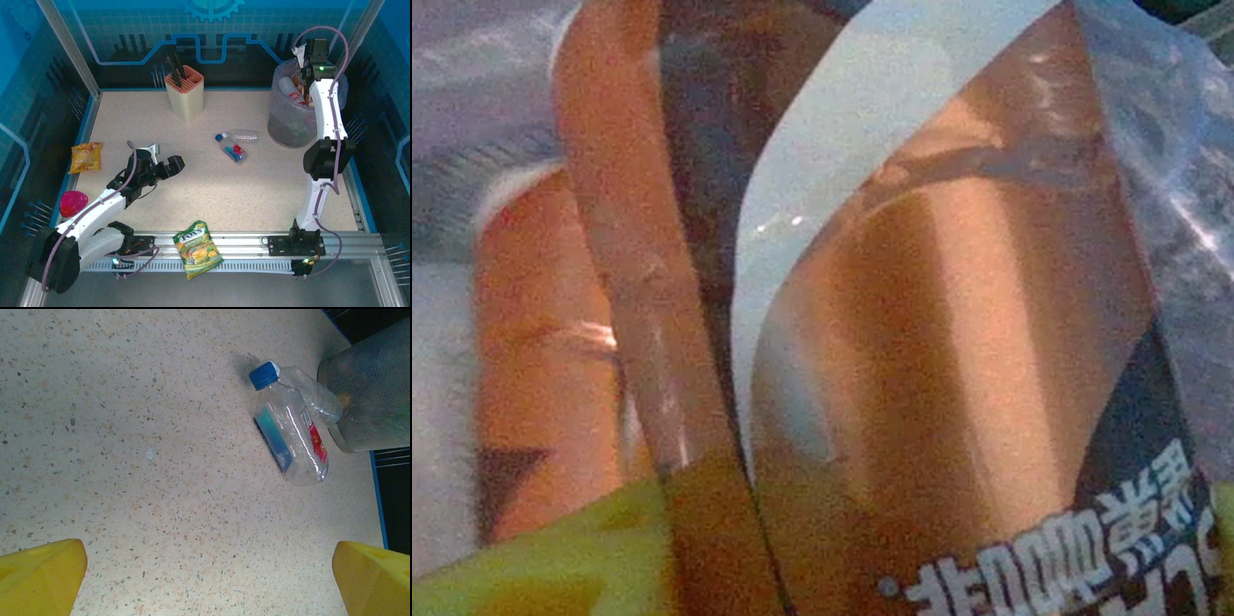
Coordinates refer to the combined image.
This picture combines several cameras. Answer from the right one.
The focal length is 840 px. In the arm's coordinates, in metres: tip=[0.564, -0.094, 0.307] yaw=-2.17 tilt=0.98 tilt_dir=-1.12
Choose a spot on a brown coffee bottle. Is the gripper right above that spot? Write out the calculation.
Brown coffee bottle: at (925, 443)
Spot straight below the gripper: (961, 526)
Error right in the picture ≈ -0.022 m
Error up in the picture ≈ 0.007 m
Picture right, in the arm's axes = (cos(yaw), sin(yaw)) = (cos(-2.17), sin(-2.17)) = (-0.564, -0.826)
Picture up, in the arm's axes = (-sin(yaw), cos(yaw)) = (0.826, -0.564)
Move = error right × picture right + error up × picture up = -0.022 × (-0.564, -0.826) + 0.007 × (0.826, -0.564) = (0.018, 0.014) m
Target = tip + move = (0.564, -0.094) + (0.018, 0.014) = (0.582, -0.080) m
Length of the move = √(0.018² + 0.014²) = 0.023 m
Lined up (within 0.02 m)? 0.023 ≥ 0.02, so no
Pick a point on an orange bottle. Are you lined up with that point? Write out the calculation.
Orange bottle: at (528, 336)
Spot straight below the gripper: (961, 526)
Error right in the picture ≈ -0.039 m
Error up in the picture ≈ 0.025 m
Picture right, in the arm's axes = (cos(yaw), sin(yaw)) = (cos(-2.17), sin(-2.17)) = (-0.564, -0.826)
Picture up, in the arm's axes = (-sin(yaw), cos(yaw)) = (0.826, -0.564)
Move = error right × picture right + error up × picture up = -0.039 × (-0.564, -0.826) + 0.025 × (0.826, -0.564) = (0.043, 0.018) m
Target = tip + move = (0.564, -0.094) + (0.043, 0.018) = (0.607, -0.076) m
Length of the move = √(0.043² + 0.018²) = 0.047 m
Lined up (within 0.02 m)? 0.047 ≥ 0.02, so no
